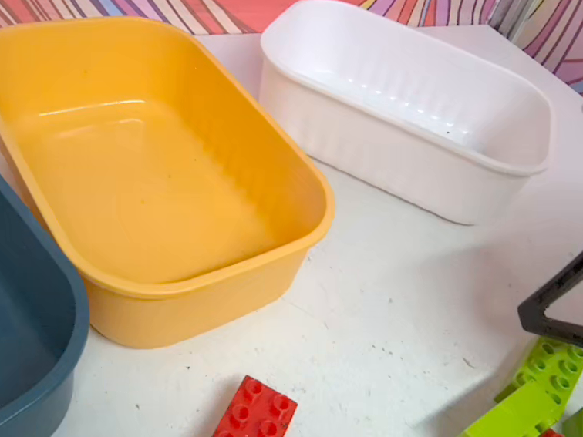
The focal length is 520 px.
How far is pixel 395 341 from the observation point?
0.34 meters

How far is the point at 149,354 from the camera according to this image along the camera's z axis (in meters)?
0.28

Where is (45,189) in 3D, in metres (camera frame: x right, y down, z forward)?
(-0.169, -0.017, 0.347)

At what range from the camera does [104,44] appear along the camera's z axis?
40.3 centimetres

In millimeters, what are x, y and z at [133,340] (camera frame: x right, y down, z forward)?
(-86, 62, 269)

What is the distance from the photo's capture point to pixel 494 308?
1.262 feet

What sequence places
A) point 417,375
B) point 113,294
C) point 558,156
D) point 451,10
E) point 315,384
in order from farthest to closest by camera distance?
point 451,10 > point 558,156 > point 417,375 > point 315,384 > point 113,294

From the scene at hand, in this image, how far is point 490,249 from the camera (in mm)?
435

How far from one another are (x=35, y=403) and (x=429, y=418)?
0.22 metres

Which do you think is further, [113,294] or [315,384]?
[315,384]

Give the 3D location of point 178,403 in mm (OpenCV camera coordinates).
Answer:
(-61, 94, 266)

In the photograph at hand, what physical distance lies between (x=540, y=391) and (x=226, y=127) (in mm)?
264

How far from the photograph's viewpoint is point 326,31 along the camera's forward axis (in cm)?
54.7

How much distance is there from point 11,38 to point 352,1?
0.44m

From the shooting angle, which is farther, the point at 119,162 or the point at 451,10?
the point at 451,10

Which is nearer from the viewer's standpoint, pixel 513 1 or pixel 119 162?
pixel 119 162

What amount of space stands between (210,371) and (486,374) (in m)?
0.18

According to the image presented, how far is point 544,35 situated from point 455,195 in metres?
0.51

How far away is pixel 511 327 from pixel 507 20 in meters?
0.60

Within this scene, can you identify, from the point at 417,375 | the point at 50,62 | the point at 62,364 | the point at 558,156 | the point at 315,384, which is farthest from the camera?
the point at 558,156

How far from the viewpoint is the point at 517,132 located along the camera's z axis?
507 mm

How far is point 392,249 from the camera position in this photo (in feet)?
1.32

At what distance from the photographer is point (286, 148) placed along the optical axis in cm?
34.9
